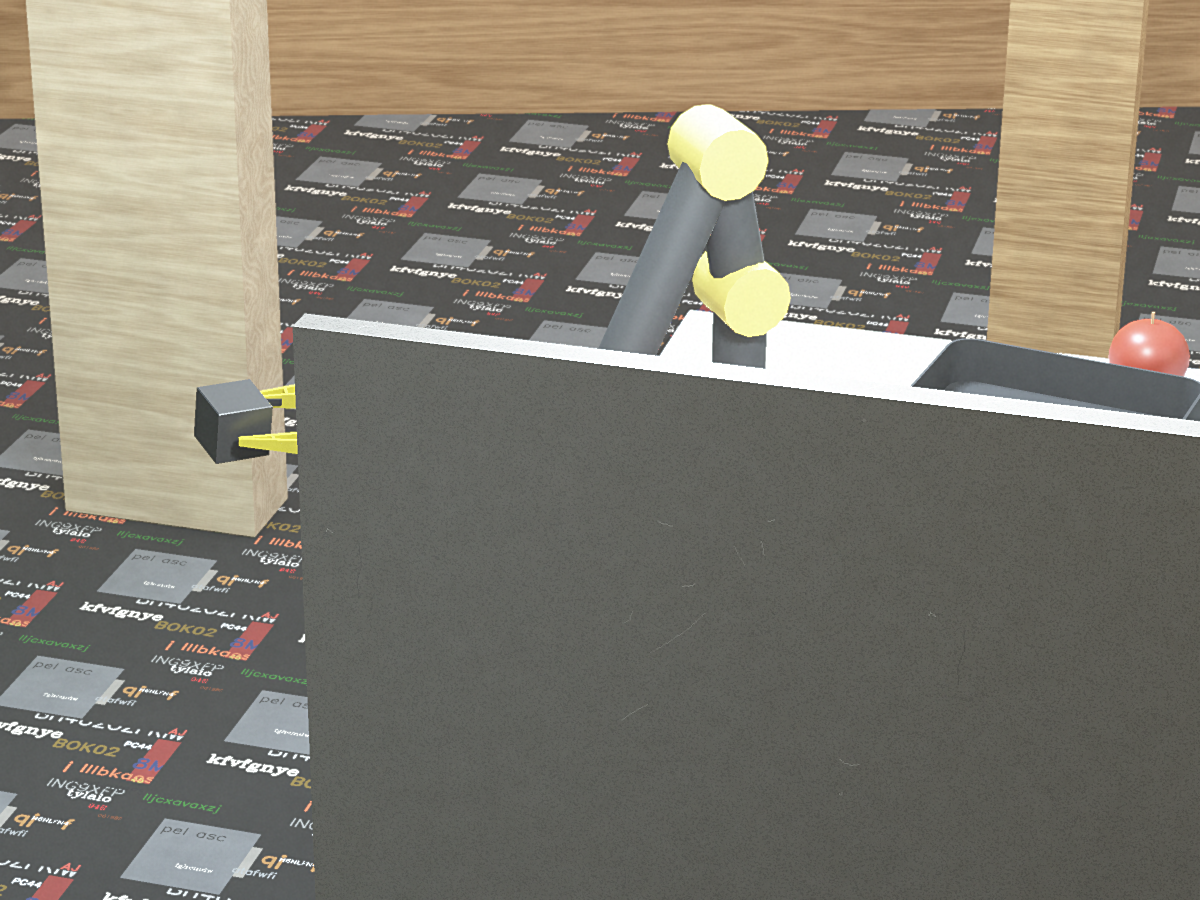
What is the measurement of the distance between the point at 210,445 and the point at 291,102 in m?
3.48

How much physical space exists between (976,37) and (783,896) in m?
4.02

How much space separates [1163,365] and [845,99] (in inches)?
127.39

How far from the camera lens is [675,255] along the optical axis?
2.25 m

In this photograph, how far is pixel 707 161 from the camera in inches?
88.03

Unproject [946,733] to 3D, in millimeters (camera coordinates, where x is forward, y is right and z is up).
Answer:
(1707, 199, -163)

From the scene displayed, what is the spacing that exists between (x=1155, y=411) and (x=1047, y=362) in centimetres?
9.8

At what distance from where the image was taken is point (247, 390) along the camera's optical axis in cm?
220.6

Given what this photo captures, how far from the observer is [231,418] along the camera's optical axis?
2178 mm

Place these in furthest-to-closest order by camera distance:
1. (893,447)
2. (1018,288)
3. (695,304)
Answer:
(695,304) > (1018,288) > (893,447)

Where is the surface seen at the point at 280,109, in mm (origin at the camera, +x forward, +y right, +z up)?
(5604, -603, 643)

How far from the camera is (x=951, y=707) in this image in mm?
1699

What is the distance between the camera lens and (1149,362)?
97.43 inches

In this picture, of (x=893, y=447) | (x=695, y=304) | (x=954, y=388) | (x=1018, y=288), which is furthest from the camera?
(x=695, y=304)

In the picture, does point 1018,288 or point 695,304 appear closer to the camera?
point 1018,288

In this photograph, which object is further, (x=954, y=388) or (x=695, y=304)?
(x=695, y=304)

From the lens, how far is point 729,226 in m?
2.28

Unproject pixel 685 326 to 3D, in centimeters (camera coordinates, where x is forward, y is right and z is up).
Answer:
(263.7, 7.6, 11.0)

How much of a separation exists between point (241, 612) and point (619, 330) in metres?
1.69

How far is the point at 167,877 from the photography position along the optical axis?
3.31 meters

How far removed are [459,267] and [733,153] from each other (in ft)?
8.90

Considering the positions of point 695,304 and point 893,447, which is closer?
point 893,447

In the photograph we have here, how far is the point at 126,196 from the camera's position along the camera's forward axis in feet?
12.71
